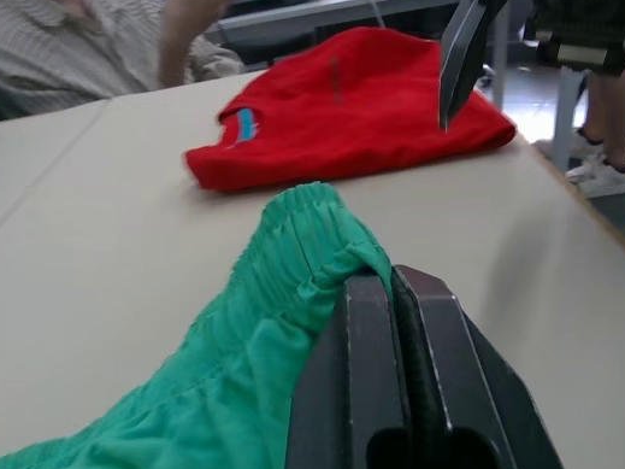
Question: Work out whether the point at (x=299, y=446) or the person at (x=82, y=30) is the more distant one.
(1) the person at (x=82, y=30)
(2) the point at (x=299, y=446)
Answer: 1

Question: i need the depth for the point at (x=447, y=146)
(1) 15.7 cm
(2) 32.5 cm
Answer: 2

Question: Tell me the distance from the viewpoint to the point at (x=279, y=176).
(1) 33.4 cm
(2) 22.6 cm
(3) 49.4 cm
(4) 73.1 cm
Answer: 1

Question: Distance, the person at (x=82, y=30) to the point at (x=567, y=302)?
(1) 405.5 cm
(2) 187.7 cm
(3) 86.9 cm
(4) 40.2 cm
Answer: 3

Question: If you measured straight from the point at (x=447, y=146) to the point at (x=367, y=279) with a ruler, what would you get?
(1) 14.2 cm
(2) 26.6 cm
(3) 49.7 cm
Answer: 2

